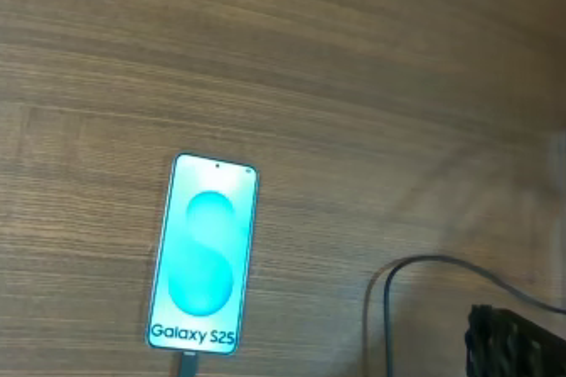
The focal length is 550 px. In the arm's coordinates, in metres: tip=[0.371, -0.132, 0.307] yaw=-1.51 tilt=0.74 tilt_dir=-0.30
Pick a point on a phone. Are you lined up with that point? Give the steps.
Phone: at (206, 243)
Going straight down, the gripper lands at: (81, 282)
Error right in the image: about 0.092 m
Error up in the image: about 0.030 m
Image right, in the arm's axes = (cos(yaw), sin(yaw)) = (cos(-1.51), sin(-1.51)) = (0.061, -0.998)
Image up, in the arm's axes = (-sin(yaw), cos(yaw)) = (0.998, 0.061)
Move = error right * image right + error up * image up = 0.092 * (0.061, -0.998) + 0.030 * (0.998, 0.061) = (0.036, -0.090) m
Goal = tip + move = (0.371, -0.132) + (0.036, -0.090) = (0.407, -0.222) m
Distance to move = sqrt(0.036^2 + (-0.090)^2) = 0.097 m
Lined up (within 0.02 m)? 0.097 >= 0.02, so no
